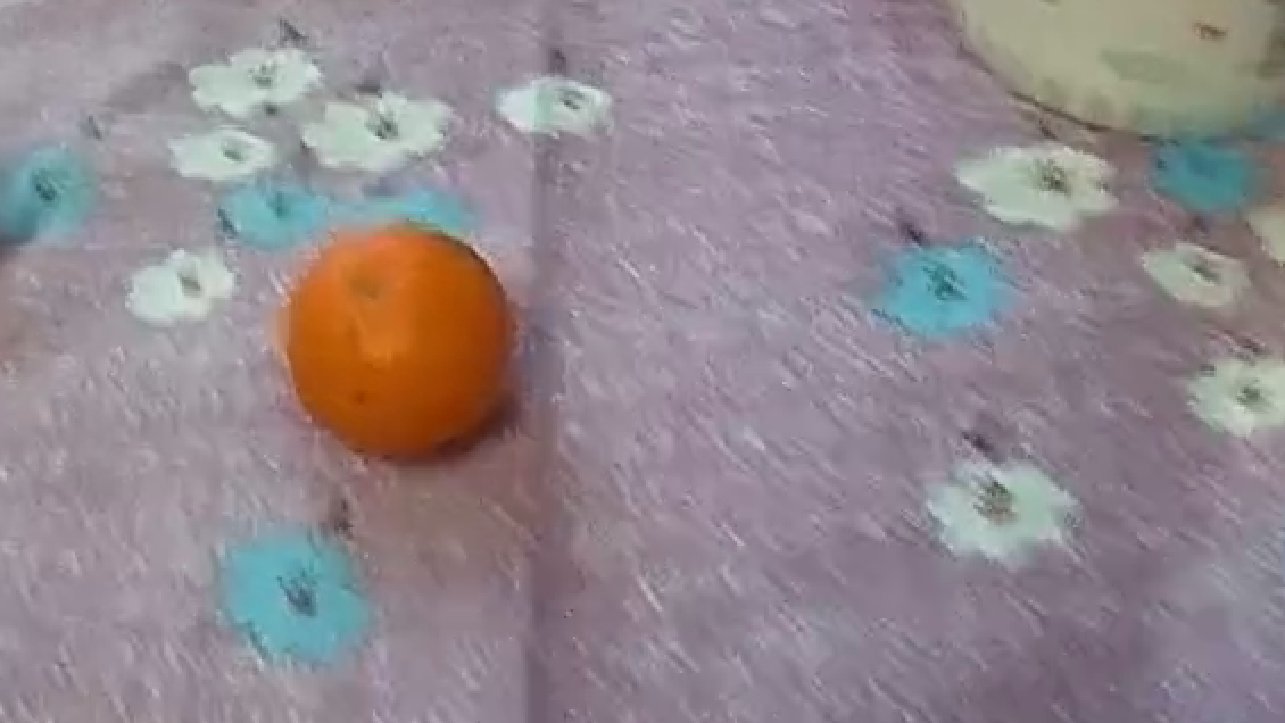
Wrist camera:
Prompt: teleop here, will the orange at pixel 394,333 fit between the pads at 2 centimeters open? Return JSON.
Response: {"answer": false}

